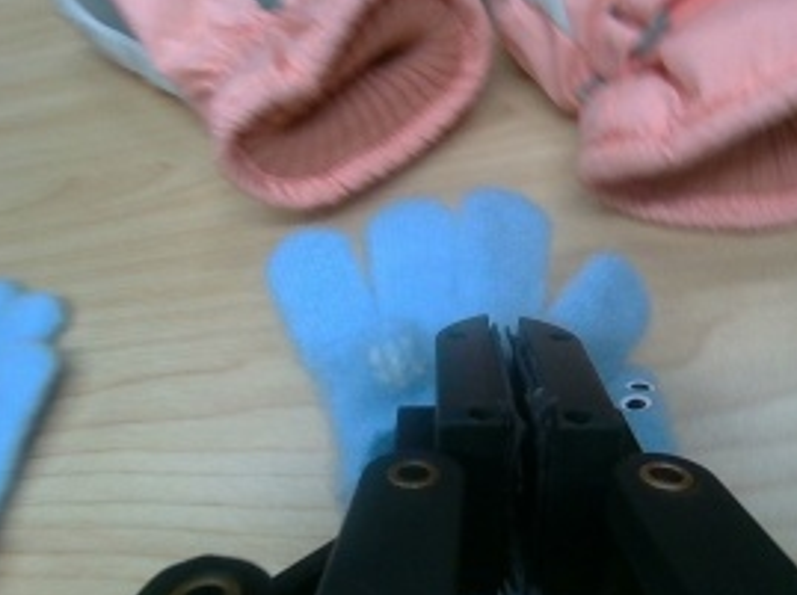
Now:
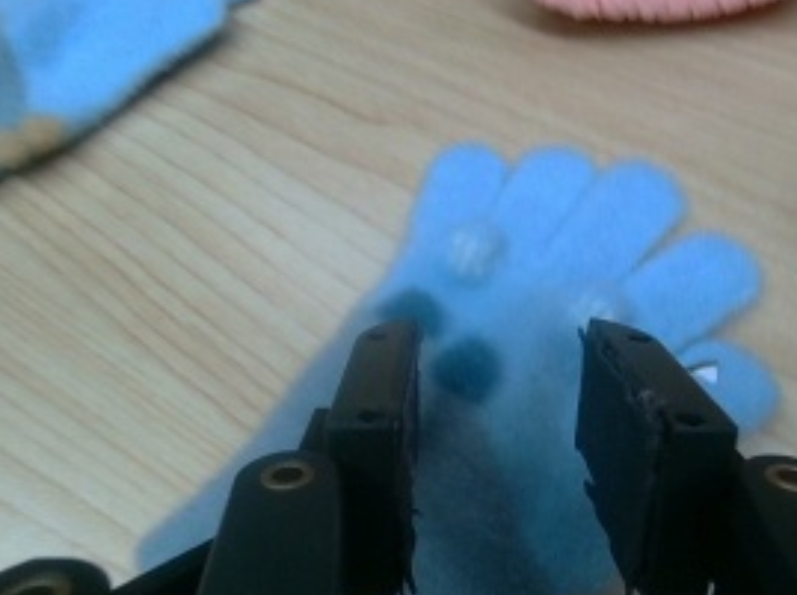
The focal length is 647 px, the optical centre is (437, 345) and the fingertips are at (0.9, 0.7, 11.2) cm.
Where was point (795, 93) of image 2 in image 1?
[514, 168]
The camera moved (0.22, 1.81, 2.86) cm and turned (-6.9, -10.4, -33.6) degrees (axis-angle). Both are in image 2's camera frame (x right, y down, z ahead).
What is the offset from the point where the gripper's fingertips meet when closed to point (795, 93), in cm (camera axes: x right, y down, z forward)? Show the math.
In image 1: (514, 168)
Lens distortion: small
Corrected for the turn = (514, 168) rotated by (6.9, 10.4, 33.6) degrees = (754, 189)
Disparity in y = 189 - 93 = 96 px
Pixels from centre = 189 - 345 = -156 px
Depth = (focal length * move down - pixels from centre * move ahead) / disparity = (647 * 1.81 - (-156) * 2.86) / 96 = (1171.07 - (-446.16)) / 96 = 1617.23 / 96 = 16.8 cm
Right of the camera ≈ 9.4 cm
Down from the camera ≈ -6.7 cm
From the fingertips = (right, down, depth) - fingertips = (9.4, -6.7, 16.8) - (0.9, 0.7, 11.2) = (8.5, -7.4, 5.6) cm
Would closing now pinch that exact spot? no
